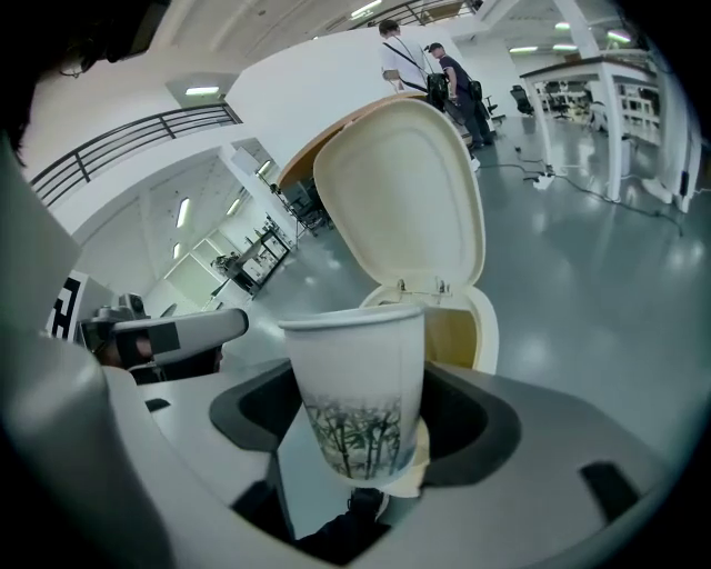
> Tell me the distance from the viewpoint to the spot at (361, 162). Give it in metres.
It's 0.157 metres away.
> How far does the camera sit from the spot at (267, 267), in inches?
Roughly 113.1 inches from the viewpoint.
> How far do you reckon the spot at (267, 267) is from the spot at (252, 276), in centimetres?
Approximately 38.9 centimetres.
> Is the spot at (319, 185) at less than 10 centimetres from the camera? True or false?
false
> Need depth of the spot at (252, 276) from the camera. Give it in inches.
Roughly 99.9 inches.
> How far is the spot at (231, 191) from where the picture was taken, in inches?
About 176.9 inches from the camera.
